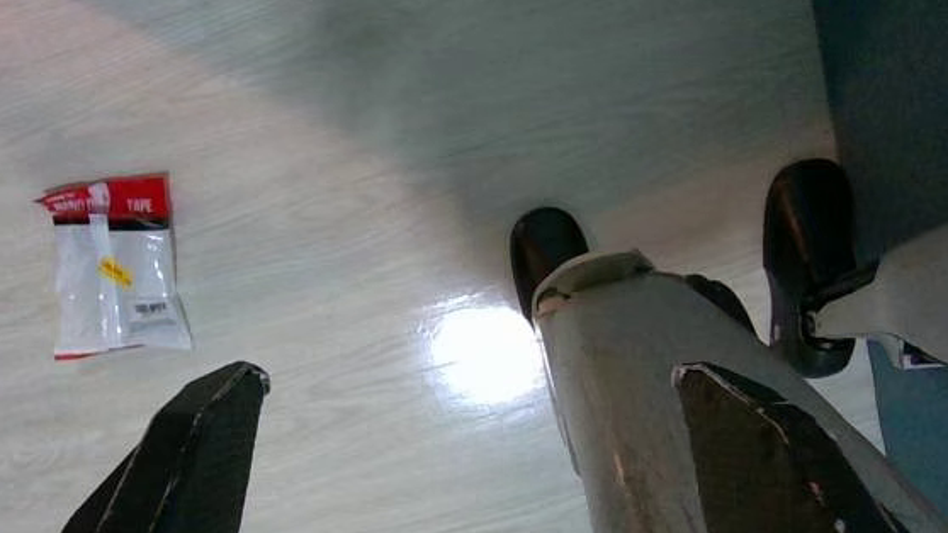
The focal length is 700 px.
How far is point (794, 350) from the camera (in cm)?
58.9
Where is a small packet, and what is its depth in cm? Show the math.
Position in the image: (112, 221)
Edge pixels: (104, 180), (123, 347)
Apparent size = sqrt((123 - 104)^2 + (347 - 180)^2) = 168 px
Actual size ≈ 15.5 cm
Depth = focal length * actual size / apparent size = 700 * 15.5 / 168 = 64.6 cm
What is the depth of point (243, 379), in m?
0.10
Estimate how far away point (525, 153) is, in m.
0.59
